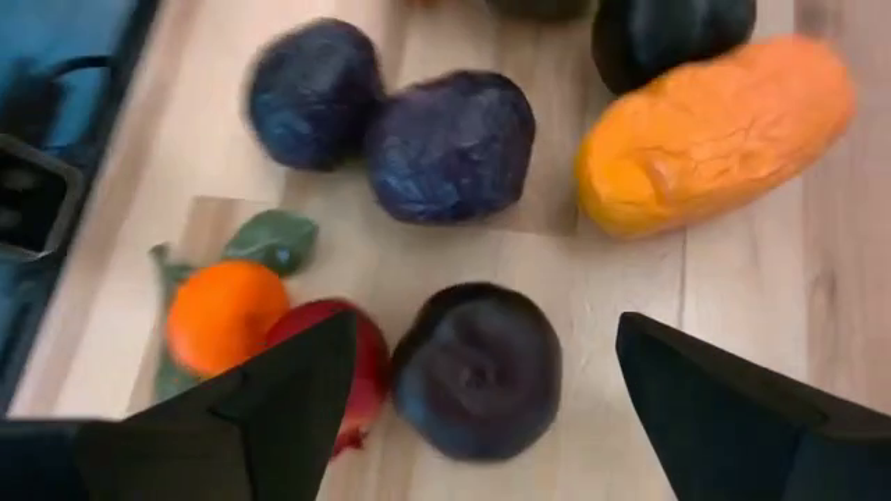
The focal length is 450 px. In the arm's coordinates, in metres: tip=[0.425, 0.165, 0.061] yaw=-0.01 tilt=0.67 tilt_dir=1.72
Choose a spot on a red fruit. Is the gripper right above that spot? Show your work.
Red fruit: at (369, 368)
Going straight down, the gripper lands at: (492, 338)
Offset right in the picture ≈ -0.040 m
Offset up in the picture ≈ -0.006 m
Picture right, in the arm's axes = (cos(yaw), sin(yaw)) = (cos(-0.01), sin(-0.01)) = (1.000, -0.010)
Picture up, in the arm's axes = (-sin(yaw), cos(yaw)) = (0.010, 1.000)
Move = offset right · picture right + offset up · picture up = -0.040 · (1.000, -0.010) + (-0.006) · (0.010, 1.000) = (-0.040, -0.006) m
New position = tip + move = (0.425, 0.165) + (-0.040, -0.006) = (0.385, 0.159) m
Distance to move = √((-0.040)² + (-0.006)²) = 0.040 m
Lined up (within 0.02 m)? 0.040 ≥ 0.02, so no
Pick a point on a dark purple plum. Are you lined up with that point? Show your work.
Dark purple plum: at (478, 369)
Going straight down, the gripper lands at: (492, 338)
Offset right in the picture ≈ -0.004 m
Offset up in the picture ≈ -0.008 m
Picture right, in the arm's axes = (cos(yaw), sin(yaw)) = (cos(-0.01), sin(-0.01)) = (1.000, -0.010)
Picture up, in the arm's axes = (-sin(yaw), cos(yaw)) = (0.010, 1.000)
Move = offset right · picture right + offset up · picture up = -0.004 · (1.000, -0.010) + (-0.008) · (0.010, 1.000) = (-0.004, -0.008) m
New position = tip + move = (0.425, 0.165) + (-0.004, -0.008) = (0.421, 0.157) m
Distance to move = √((-0.004)² + (-0.008)²) = 0.009 m
Lined up (within 0.02 m)? 0.009 < 0.02, so yes
